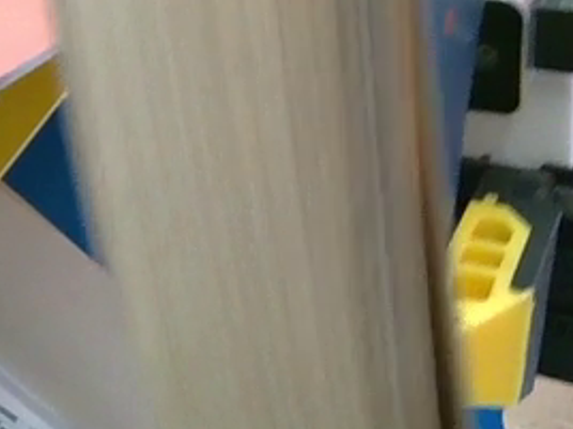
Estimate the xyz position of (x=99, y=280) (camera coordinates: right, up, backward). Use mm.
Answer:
(-182, -64, -809)

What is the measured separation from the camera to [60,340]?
0.84m

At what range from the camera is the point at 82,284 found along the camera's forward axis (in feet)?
2.67

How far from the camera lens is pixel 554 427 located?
700 millimetres

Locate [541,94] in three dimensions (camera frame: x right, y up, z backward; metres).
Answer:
(0.077, 0.037, -0.259)

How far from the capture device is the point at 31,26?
393mm

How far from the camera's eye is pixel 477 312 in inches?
8.42

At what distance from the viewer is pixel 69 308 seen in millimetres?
825

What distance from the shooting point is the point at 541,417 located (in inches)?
27.48

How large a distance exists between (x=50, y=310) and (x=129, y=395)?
0.12 metres

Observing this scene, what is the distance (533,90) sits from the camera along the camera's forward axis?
259 mm

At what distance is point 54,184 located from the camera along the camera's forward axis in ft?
2.55

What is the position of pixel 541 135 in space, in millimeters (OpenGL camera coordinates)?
(79, 25, -266)
